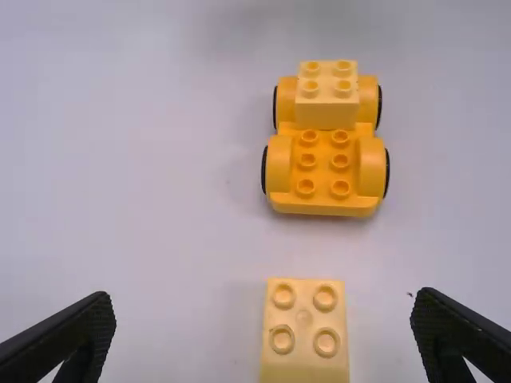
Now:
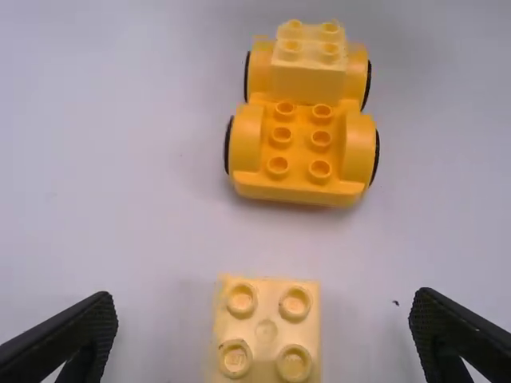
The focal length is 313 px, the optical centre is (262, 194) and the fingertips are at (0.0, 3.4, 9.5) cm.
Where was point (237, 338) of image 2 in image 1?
[282, 324]
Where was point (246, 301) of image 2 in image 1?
[287, 295]
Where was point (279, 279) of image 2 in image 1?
[312, 279]
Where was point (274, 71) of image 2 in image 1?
[297, 107]
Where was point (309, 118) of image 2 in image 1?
[330, 143]
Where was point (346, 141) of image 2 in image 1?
[361, 163]
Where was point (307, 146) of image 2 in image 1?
[329, 168]
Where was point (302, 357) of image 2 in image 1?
[332, 336]
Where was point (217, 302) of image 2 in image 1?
[265, 297]
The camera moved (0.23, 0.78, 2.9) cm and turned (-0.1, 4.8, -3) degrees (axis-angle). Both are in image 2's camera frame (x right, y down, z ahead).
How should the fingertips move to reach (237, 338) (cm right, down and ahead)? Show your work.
In image 1: (282, 324)
Lens distortion: small
Corrected for the turn = (282, 324) rotated by (0.1, -4.8, 3) degrees = (249, 323)
Disparity in y = 323 - 338 = -15 px
Pixels from centre = 323 - 194 = 129 px
Depth = (focal length · move down - pixels from centre · move ahead) / disparity = (313 · 0.78 - 129 · 2.9) / (-15) = (244.14 - 374.1) / (-15) = -129.96 / (-15) = 8.7 cm
Right of the camera = (x - centre x) · depth / focal length = (237 - 262) · 8.7 / 313 = -0.7 cm
Down from the camera = (y - centre y) · depth / focal length = (338 - 194) · 8.7 / 313 = 4.0 cm
From the fingertips = (right, down, depth) - fingertips = (-0.7, 4.0, 8.7) - (0.0, 3.4, 9.5) = (-0.7, 0.6, -0.8) cm
Would closing now pinch that exact spot? yes
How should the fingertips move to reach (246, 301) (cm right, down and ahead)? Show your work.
In image 1: (287, 295)
Lens distortion: small
Corrected for the turn = (287, 295) rotated by (0.1, -4.8, 3) degrees = (255, 295)
Disparity in x = 255 - 246 = 9 px, too small to triangulate
Estimated depth ≈ 9.5 cm
Right of the camera = (x - centre x) · depth / focal length = (246 - 262) · 9.5 / 313 = -0.5 cm
Down from the camera = (y - centre y) · depth / focal length = (301 - 194) · 9.5 / 313 = 3.2 cm
From the fingertips = (right, down, depth) - fingertips = (-0.5, 3.2, 9.5) - (0.0, 3.4, 9.5) = (-0.5, -0.2, 0.0) cm
Would closing now pinch that exact spot? yes
